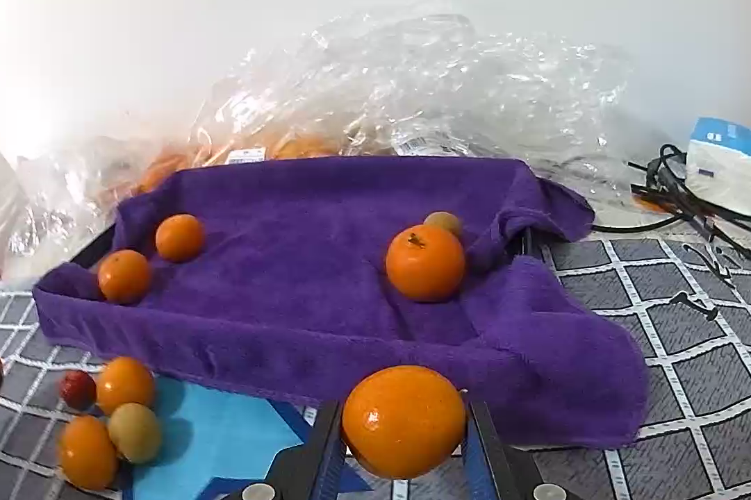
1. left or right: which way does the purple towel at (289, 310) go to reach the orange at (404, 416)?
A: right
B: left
A
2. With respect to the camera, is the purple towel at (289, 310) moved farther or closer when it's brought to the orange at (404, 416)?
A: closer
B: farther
A
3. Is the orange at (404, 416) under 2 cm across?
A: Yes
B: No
B
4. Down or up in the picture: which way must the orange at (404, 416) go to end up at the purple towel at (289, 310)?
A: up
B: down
A
